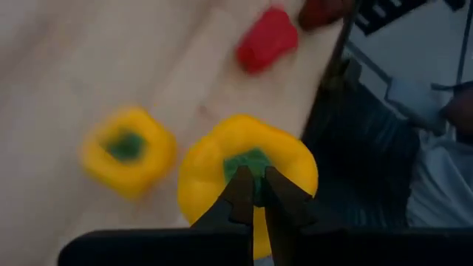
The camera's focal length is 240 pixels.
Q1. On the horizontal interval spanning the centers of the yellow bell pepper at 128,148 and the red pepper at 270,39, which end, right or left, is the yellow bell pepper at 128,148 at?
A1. Left

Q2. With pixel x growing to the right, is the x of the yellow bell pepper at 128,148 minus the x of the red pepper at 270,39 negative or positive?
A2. Negative

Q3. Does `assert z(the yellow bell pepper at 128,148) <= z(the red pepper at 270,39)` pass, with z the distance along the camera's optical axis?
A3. Yes

